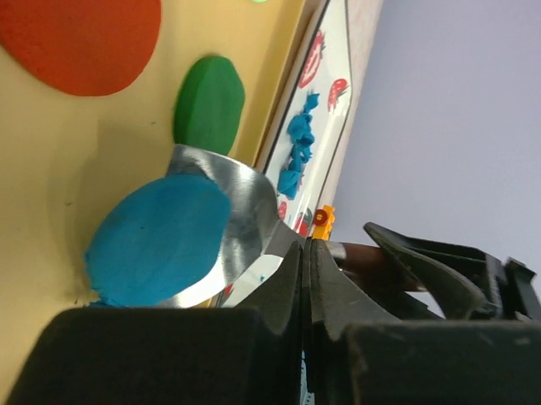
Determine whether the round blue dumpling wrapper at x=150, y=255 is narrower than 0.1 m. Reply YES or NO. YES
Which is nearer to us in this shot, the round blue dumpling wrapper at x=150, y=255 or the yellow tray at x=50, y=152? Of the yellow tray at x=50, y=152 and the round blue dumpling wrapper at x=150, y=255, the one nearer the lens is the yellow tray.
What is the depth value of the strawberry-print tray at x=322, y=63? Along the camera's viewing axis, the strawberry-print tray at x=322, y=63 is 38.1 cm out.
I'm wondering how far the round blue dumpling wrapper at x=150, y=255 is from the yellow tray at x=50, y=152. The segment joining the yellow tray at x=50, y=152 and the round blue dumpling wrapper at x=150, y=255 has a length of 5.3 cm.
